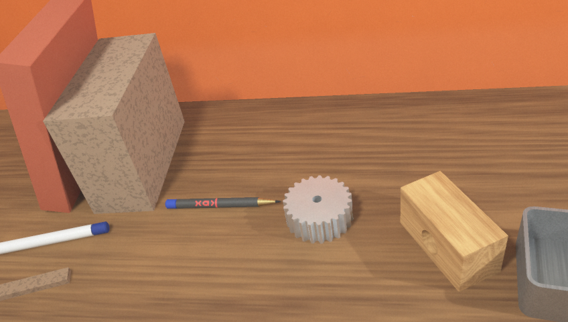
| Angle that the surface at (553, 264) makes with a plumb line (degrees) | 90 |
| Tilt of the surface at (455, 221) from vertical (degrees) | 90 |
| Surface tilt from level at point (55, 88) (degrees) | 77 |
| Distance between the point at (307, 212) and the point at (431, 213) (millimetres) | 94 |
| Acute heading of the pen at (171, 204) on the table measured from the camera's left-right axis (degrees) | 6 |
